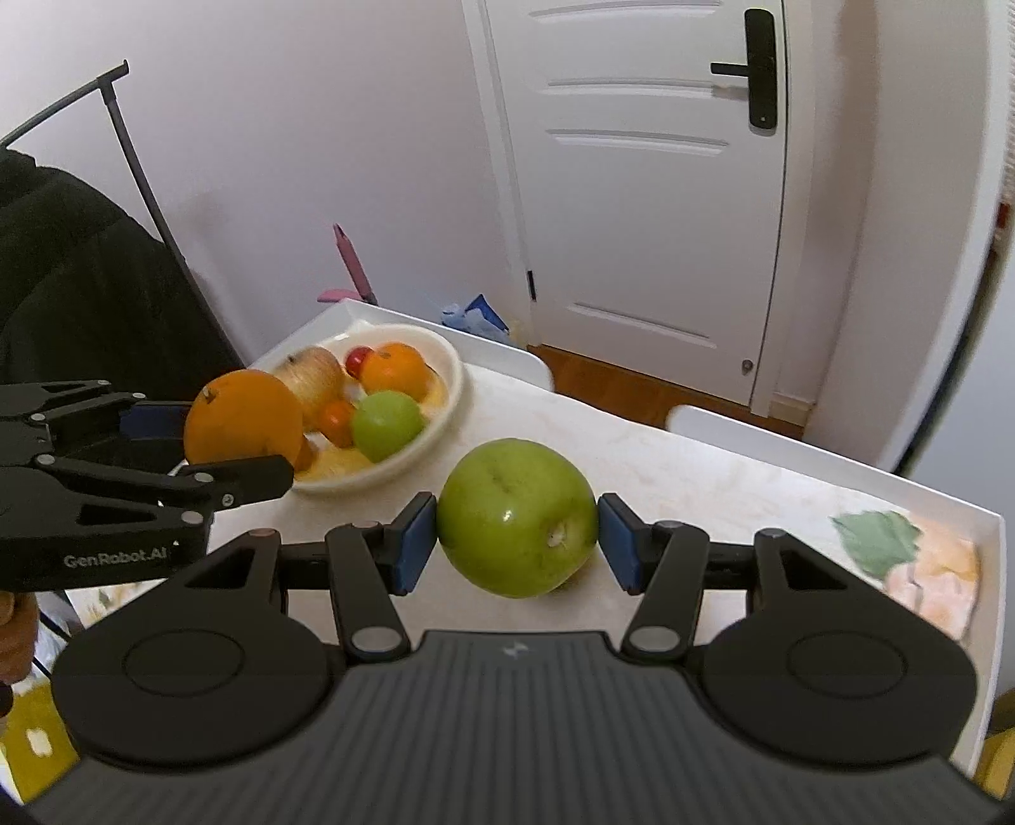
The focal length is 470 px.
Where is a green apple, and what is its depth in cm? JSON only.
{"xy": [516, 511], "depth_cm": 11.9}
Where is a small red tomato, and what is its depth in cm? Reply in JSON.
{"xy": [336, 416], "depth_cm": 36.2}
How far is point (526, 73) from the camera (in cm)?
105.2
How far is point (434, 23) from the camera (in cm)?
93.4
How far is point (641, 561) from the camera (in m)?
0.095
